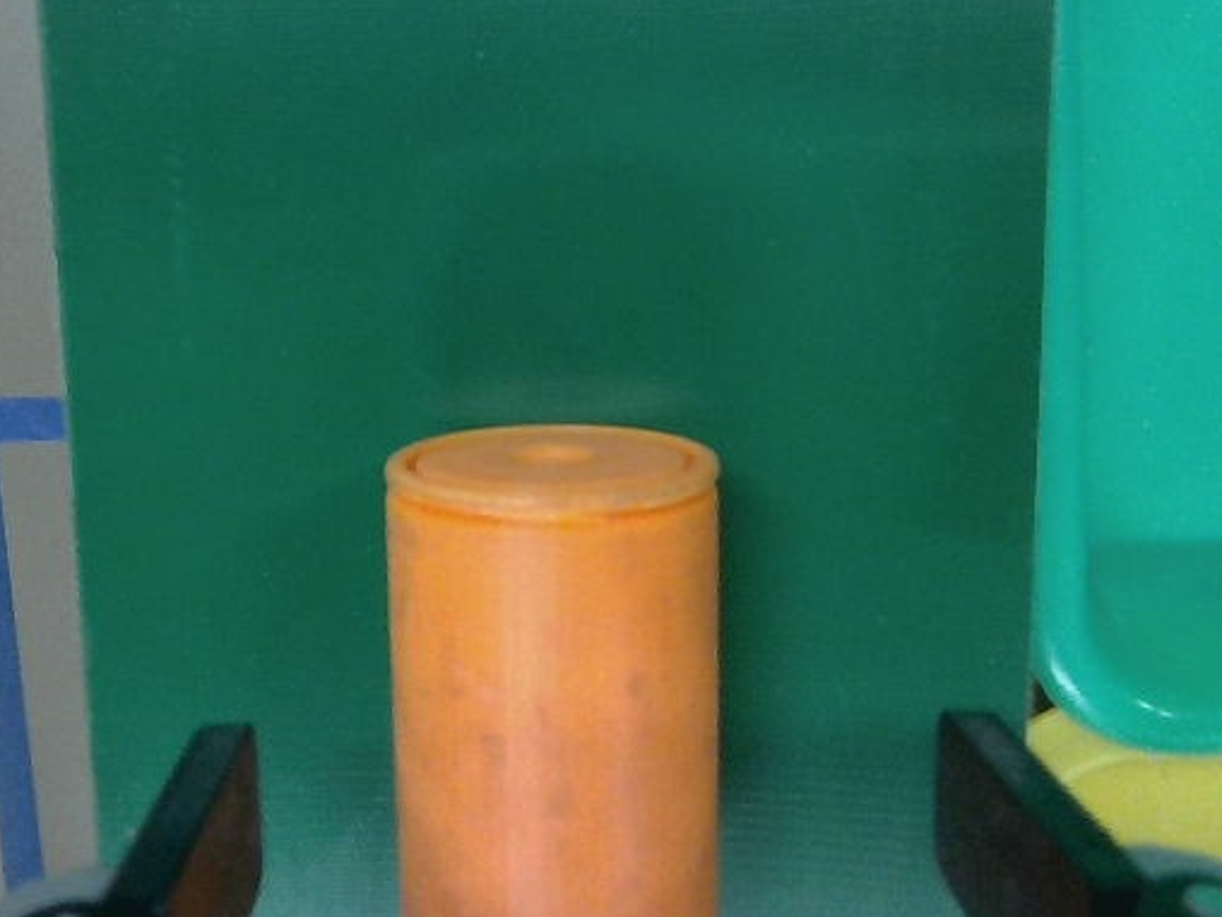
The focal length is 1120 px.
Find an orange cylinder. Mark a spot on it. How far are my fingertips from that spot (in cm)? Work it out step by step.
Where the fingertips would meet: at (589, 744), depth ≈ 16.0 cm
Orange cylinder: at (554, 547), depth ≈ 13.2 cm
Forward = object depth − fingertip depth = 13.2 − 16.0 = -2.8 cm
Right of the fingertips ≈ -0.6 cm
Down from the fingertips ≈ -3.3 cm
Distance = √(forward² + right² + down²) = √((-2.8)² + (-0.6)² + (-3.3)²) = 4.4 cm
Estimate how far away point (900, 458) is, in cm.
16.7
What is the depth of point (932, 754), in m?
0.173
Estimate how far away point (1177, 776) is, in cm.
24.1
